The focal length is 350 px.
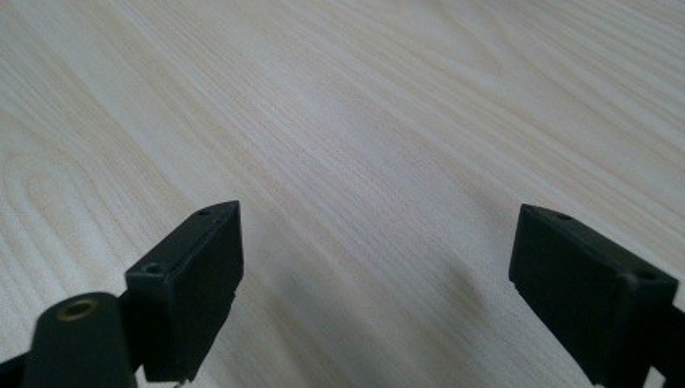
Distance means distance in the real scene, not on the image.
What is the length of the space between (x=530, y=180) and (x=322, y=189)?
82 mm

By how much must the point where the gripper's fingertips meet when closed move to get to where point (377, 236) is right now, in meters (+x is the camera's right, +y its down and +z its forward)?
(0.004, 0.009, 0.014)

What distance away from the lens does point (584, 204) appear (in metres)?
0.134

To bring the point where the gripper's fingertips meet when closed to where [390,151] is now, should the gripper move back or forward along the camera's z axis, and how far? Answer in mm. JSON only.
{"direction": "forward", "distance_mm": 27}

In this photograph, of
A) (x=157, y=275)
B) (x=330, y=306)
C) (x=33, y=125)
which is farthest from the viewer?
(x=33, y=125)

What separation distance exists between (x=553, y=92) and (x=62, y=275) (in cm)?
20.4

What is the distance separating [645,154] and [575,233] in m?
0.105

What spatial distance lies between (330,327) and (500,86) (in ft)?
0.405

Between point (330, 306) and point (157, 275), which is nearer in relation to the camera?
point (157, 275)

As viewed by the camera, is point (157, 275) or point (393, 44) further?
point (393, 44)

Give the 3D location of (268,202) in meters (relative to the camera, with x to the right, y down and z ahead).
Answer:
(-0.027, 0.003, 0.130)

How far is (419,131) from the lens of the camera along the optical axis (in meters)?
0.144

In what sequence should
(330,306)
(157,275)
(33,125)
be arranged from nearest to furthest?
(157,275) → (330,306) → (33,125)

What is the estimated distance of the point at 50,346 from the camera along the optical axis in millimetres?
50

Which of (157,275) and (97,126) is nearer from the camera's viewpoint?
(157,275)

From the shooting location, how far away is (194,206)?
0.420 feet

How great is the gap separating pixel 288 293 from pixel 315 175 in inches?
1.75

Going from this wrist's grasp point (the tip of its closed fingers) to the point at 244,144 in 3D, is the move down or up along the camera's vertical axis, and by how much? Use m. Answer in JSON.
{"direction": "up", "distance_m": 0.026}

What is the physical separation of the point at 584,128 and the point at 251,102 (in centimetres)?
14.1

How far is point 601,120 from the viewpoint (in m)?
0.149

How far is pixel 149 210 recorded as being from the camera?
0.416 ft

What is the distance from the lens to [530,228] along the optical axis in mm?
85

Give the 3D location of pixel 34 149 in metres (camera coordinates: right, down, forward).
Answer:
(-0.119, -0.017, 0.135)

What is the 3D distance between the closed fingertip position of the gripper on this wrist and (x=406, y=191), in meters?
0.027

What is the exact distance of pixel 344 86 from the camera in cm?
15.1

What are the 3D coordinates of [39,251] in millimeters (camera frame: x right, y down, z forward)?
(-104, 20, 120)

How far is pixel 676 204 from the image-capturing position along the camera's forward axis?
0.135m
